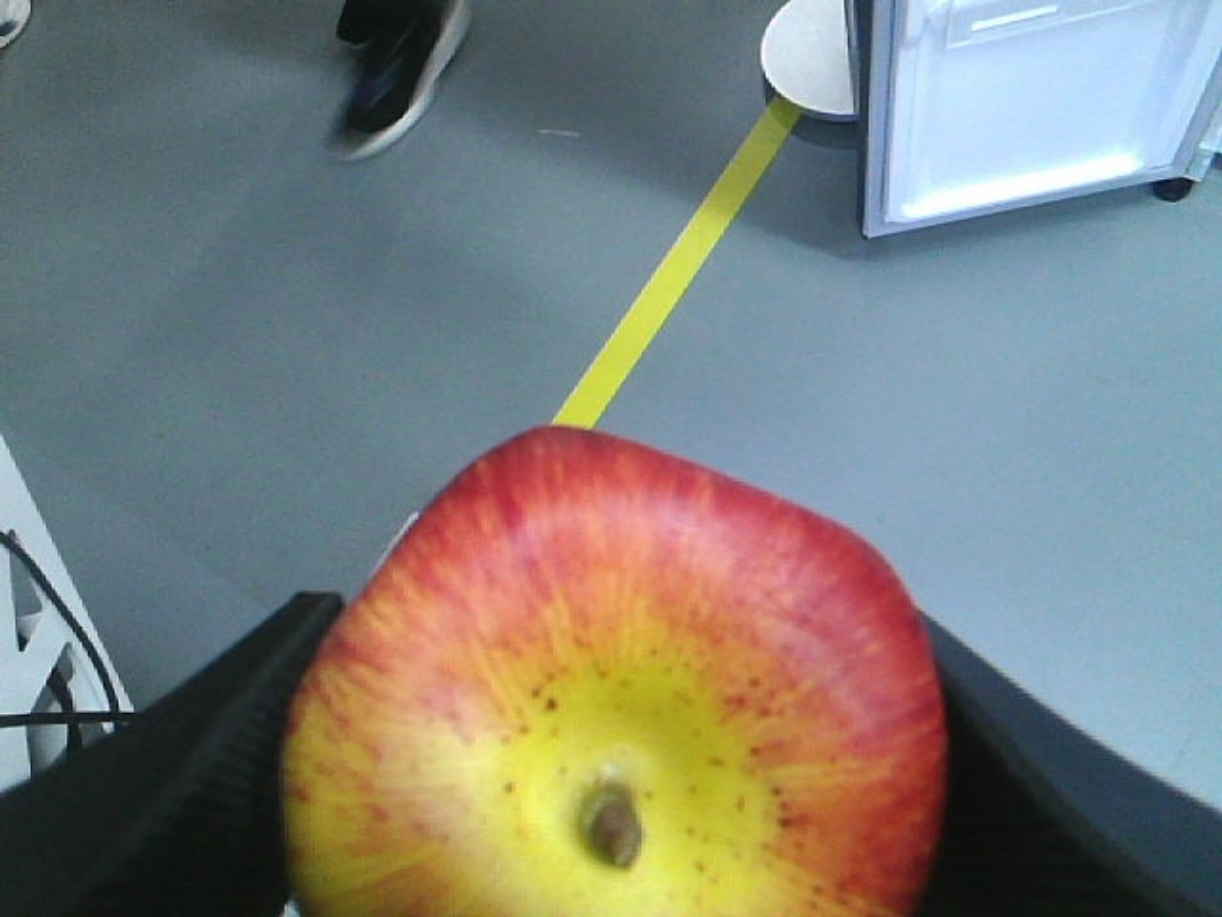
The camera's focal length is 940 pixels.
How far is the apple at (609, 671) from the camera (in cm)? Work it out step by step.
True span ≈ 6.3 cm
Endpoints: (308, 671), (934, 671)
Apparent span = 934 − 308 = 626 px
Depth = focal length × true span ÷ apparent span = 940 × 6.3 ÷ 626 = 9.5 cm
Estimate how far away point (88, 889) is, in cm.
6.5
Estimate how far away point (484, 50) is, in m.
1.63
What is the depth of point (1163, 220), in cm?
118.9
